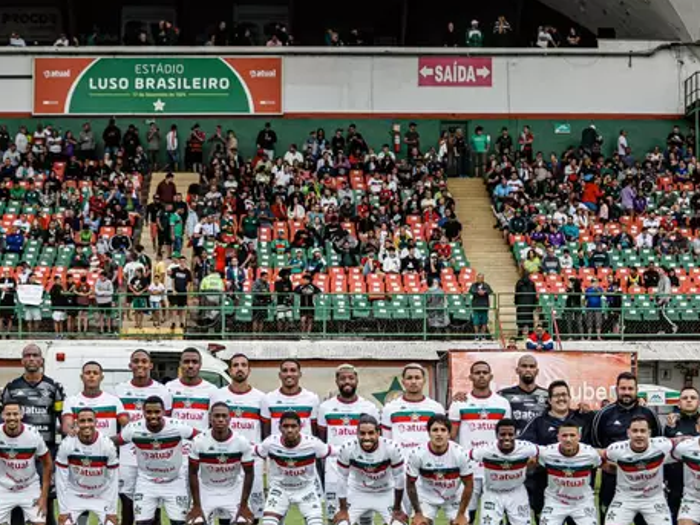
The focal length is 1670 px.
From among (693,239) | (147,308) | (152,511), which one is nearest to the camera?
(152,511)

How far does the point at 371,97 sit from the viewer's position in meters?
48.9

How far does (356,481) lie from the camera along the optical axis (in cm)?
1599

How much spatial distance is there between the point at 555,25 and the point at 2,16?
19244mm

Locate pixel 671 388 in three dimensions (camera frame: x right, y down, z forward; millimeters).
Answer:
(6911, 2705, 36252)

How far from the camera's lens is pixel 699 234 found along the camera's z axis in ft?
138

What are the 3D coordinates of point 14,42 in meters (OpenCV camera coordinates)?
(-9.94, -6.54, 49.18)

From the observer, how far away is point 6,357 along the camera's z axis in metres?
34.4

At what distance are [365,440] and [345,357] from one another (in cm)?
1960

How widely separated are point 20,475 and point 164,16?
43606mm

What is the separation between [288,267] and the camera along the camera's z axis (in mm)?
38011

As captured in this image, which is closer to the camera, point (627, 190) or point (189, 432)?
point (189, 432)

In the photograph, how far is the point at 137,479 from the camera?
52.7 feet

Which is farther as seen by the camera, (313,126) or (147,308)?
(313,126)

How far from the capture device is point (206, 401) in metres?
17.5

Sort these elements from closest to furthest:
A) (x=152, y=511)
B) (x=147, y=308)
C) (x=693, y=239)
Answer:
(x=152, y=511), (x=147, y=308), (x=693, y=239)

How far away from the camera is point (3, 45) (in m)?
52.8

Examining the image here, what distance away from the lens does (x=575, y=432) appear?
16.0 meters

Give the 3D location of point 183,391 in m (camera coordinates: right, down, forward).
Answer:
(-1.74, 1.34, 17.35)

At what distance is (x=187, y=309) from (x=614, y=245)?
38.0 feet

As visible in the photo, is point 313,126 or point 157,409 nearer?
point 157,409

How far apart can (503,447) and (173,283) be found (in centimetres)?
2116

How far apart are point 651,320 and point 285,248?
9.17 meters
